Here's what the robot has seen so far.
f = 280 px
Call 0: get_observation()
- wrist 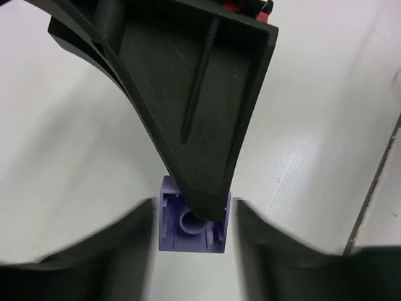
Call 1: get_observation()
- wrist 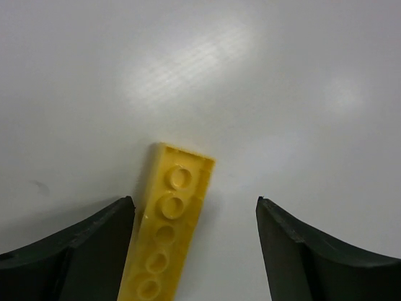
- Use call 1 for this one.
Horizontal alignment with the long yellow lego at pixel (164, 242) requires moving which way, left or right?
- Left.
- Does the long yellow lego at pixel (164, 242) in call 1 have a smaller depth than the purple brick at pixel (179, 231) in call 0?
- No.
